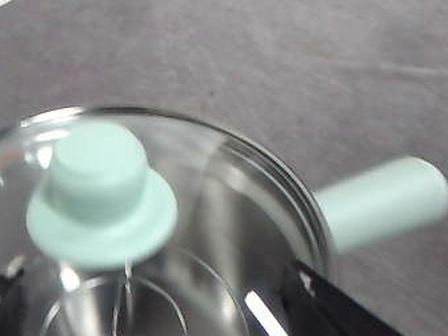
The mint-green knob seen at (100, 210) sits 185 mm from the camera.
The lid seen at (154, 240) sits 189 mm from the camera.
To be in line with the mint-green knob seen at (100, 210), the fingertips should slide 18 mm left.
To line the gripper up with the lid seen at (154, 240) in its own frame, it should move 2 mm left and 25 mm down.
